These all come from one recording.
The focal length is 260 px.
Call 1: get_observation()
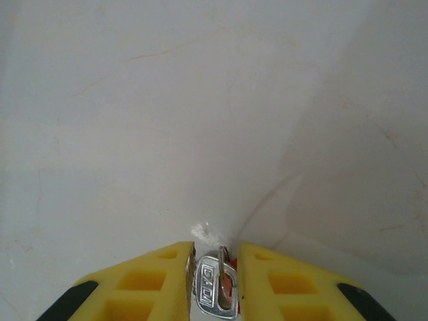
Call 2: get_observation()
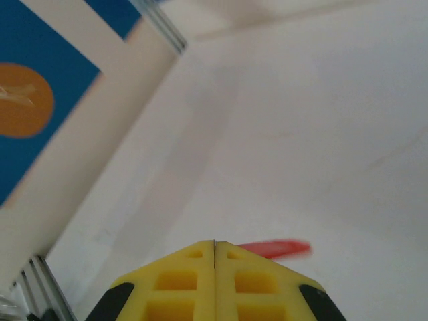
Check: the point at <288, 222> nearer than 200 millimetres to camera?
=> No
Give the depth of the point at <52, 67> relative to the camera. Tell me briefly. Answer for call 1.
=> Around 162 millimetres.
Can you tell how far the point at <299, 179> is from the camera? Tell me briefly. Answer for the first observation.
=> Maybe 92 millimetres.
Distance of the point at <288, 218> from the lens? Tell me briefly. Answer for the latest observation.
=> Depth: 332 millimetres.
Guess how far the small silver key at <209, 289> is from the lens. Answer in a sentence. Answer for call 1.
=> I'd say 109 millimetres.
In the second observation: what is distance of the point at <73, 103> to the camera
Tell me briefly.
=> Maybe 663 millimetres.
